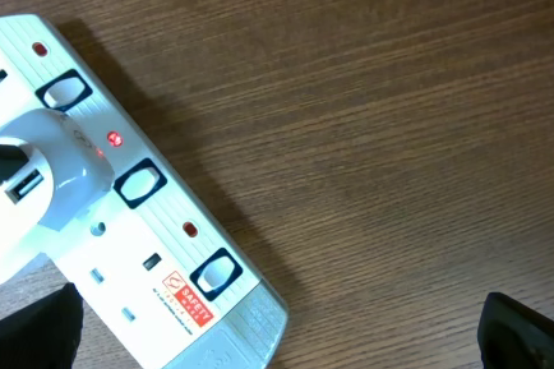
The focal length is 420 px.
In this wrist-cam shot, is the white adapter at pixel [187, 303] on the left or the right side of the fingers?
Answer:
left
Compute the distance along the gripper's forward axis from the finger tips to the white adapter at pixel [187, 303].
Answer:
0.070 metres
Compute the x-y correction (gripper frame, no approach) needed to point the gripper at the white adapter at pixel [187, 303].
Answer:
0.042 metres left; 0.064 metres down
